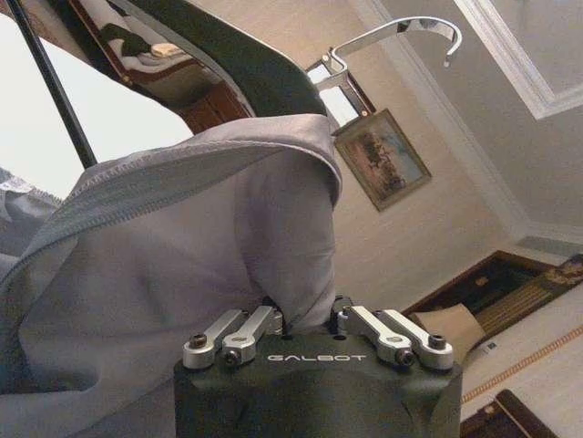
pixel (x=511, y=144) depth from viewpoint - 115 in
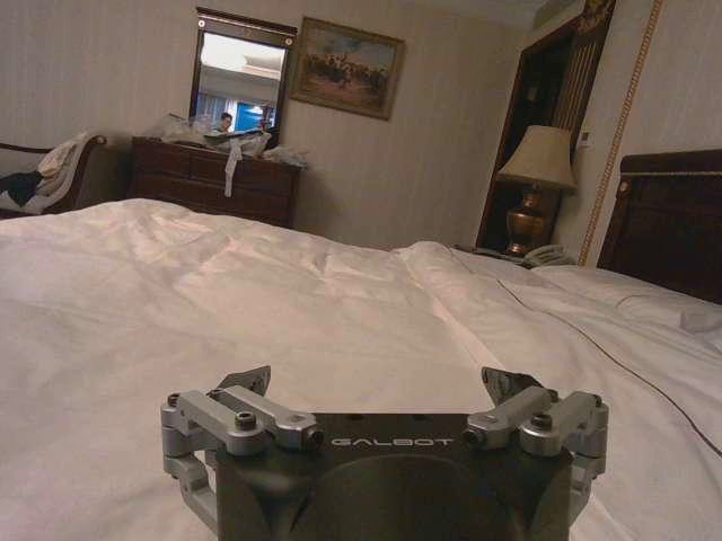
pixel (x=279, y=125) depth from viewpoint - 138 in
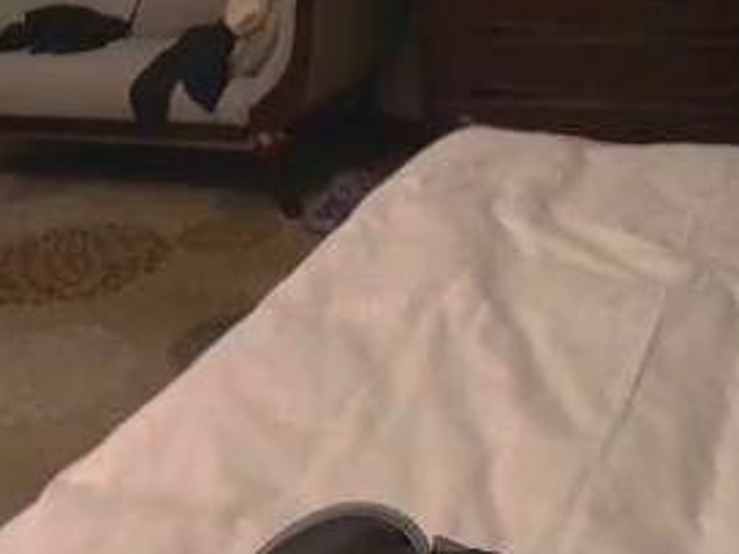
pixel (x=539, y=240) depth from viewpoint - 49 in
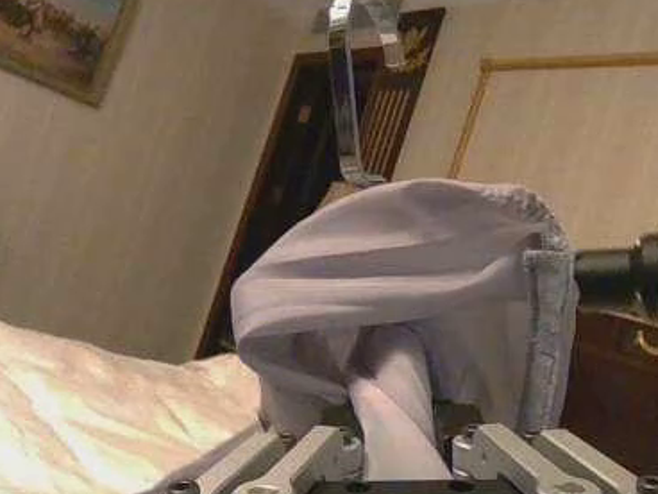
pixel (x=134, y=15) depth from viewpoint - 143 in
